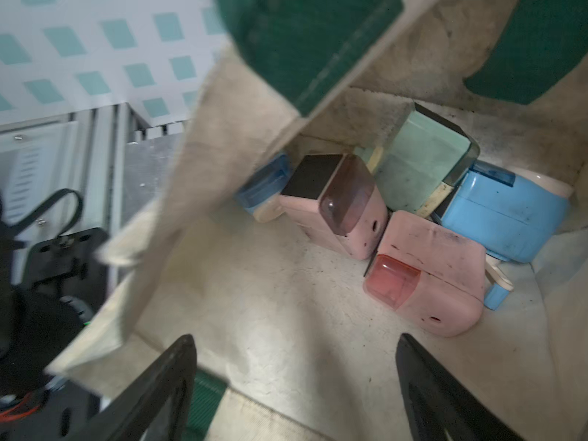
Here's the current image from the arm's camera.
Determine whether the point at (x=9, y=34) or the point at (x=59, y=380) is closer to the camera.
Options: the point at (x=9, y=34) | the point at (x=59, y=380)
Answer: the point at (x=59, y=380)
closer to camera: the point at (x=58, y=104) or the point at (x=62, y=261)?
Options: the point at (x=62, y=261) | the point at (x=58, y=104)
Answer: the point at (x=62, y=261)
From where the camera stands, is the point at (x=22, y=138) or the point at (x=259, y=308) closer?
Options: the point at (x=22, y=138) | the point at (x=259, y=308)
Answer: the point at (x=259, y=308)
